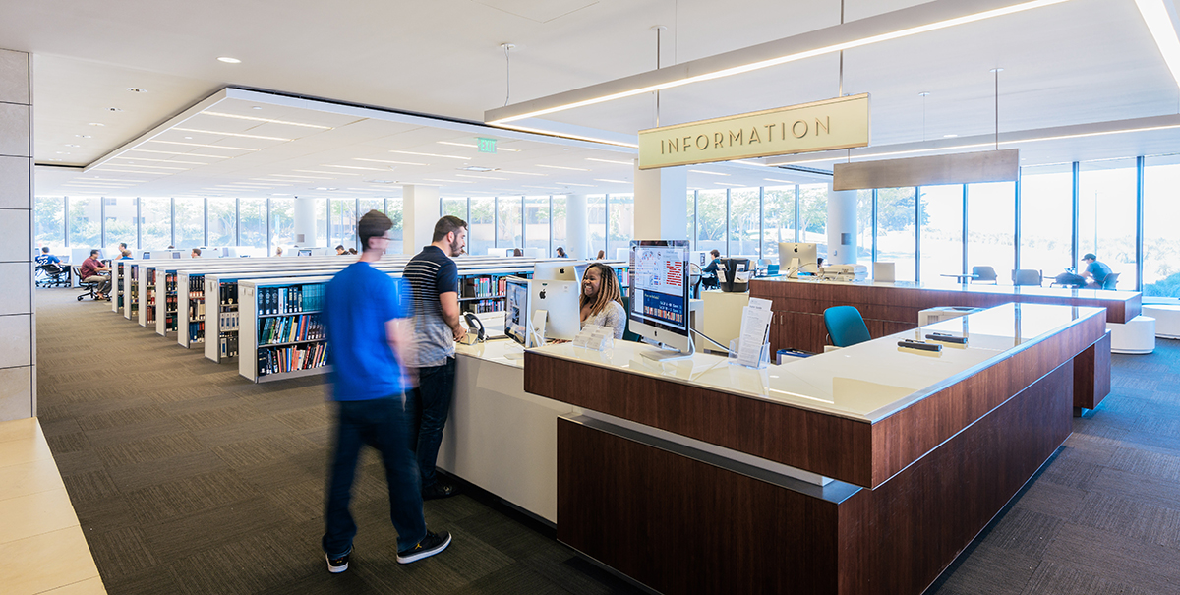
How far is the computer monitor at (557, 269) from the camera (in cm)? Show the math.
Opposite edges: (534, 268), (584, 270)
Real size ≈ 34.5 cm
Apparent size = √((584 − 534)² + (270 − 268)²) = 50 px
Focal length ≈ 620 px
Depth = focal length × real size / apparent size = 620 × 34.5 / 50 = 427.8 cm
